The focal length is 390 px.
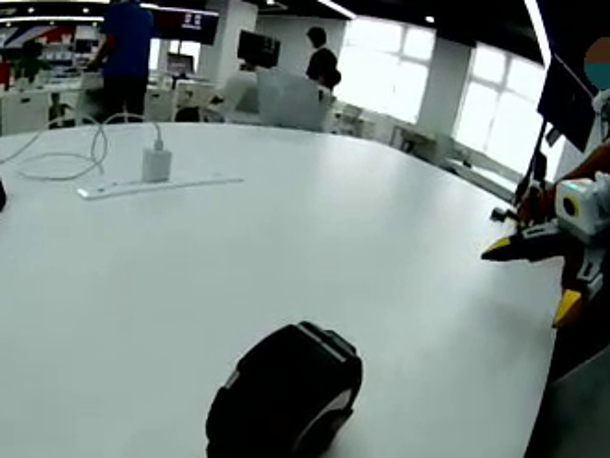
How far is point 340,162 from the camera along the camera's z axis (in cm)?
113.4

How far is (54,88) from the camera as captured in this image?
8.777 feet

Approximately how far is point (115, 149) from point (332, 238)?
1.661 ft

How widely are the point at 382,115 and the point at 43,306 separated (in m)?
5.66

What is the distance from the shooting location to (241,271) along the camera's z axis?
0.40 m

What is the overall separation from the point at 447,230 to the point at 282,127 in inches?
52.86

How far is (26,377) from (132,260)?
179mm

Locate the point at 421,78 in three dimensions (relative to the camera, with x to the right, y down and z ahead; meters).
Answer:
(1.727, -2.225, 5.284)

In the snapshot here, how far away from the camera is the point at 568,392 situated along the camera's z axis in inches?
13.85

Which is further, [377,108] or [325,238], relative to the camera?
[377,108]

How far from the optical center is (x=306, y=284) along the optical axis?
409mm

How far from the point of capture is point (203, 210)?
0.53 metres

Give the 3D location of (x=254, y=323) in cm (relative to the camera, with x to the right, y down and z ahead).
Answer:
(-4.2, 8.0, 32.4)

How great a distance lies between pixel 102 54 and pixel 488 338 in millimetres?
2907

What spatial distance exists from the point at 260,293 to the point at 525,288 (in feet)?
1.73

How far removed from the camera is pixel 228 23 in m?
5.67

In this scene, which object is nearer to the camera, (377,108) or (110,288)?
(110,288)

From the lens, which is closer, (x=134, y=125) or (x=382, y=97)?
(x=134, y=125)

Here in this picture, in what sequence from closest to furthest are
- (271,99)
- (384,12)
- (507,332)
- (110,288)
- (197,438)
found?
(197,438) → (110,288) → (507,332) → (271,99) → (384,12)

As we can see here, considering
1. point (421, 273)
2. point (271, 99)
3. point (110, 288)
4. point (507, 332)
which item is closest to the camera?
point (110, 288)

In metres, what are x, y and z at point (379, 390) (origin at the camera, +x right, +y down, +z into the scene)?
(0.062, 0.123, 0.288)

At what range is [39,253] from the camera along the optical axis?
0.34m

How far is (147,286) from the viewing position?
33.1 centimetres
